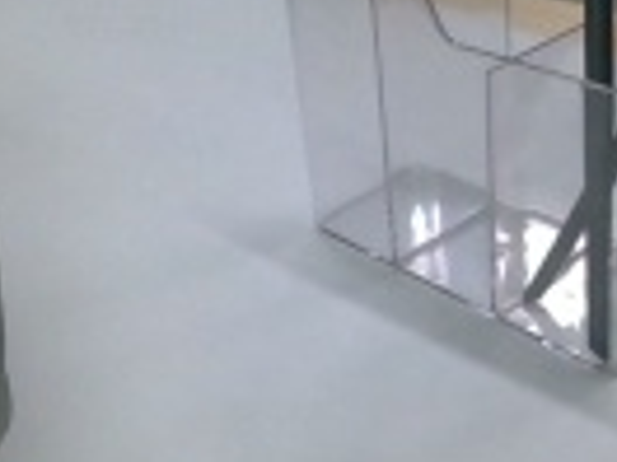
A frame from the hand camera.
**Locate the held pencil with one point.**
I don't see the held pencil anywhere in the frame.

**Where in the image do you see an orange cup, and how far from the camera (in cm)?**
I don't see the orange cup anywhere in the frame.

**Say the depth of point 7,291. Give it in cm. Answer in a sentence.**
I'd estimate 34.8 cm.

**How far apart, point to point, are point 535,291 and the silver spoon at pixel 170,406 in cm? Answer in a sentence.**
I don't see the silver spoon anywhere in the frame.

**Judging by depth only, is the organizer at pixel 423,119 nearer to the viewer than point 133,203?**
yep

